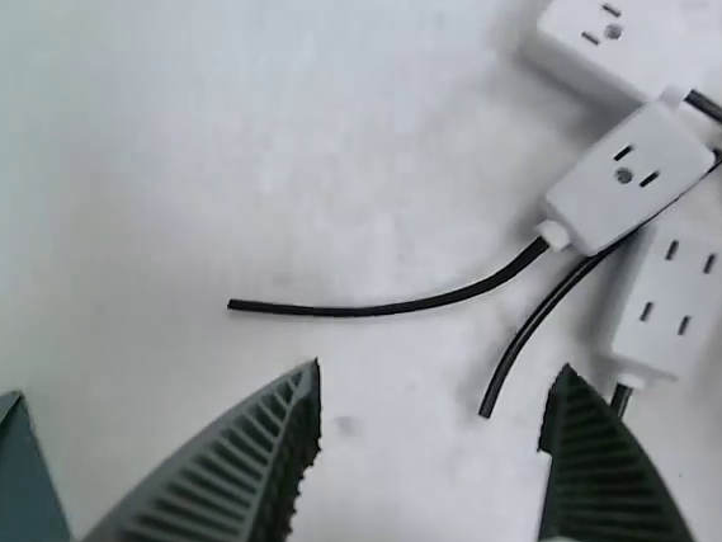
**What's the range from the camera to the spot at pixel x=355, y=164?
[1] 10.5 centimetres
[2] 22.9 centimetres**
[2] 22.9 centimetres

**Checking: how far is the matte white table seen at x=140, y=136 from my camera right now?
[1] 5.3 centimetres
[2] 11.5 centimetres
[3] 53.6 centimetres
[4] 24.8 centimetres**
[4] 24.8 centimetres

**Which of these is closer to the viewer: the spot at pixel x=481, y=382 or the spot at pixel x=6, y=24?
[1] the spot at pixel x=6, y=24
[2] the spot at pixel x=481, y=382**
[2] the spot at pixel x=481, y=382

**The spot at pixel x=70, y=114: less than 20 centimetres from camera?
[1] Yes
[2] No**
[2] No

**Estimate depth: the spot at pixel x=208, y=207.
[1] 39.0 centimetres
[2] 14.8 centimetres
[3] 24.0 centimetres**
[3] 24.0 centimetres

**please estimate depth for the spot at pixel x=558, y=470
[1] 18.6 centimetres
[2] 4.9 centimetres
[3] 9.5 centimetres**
[3] 9.5 centimetres

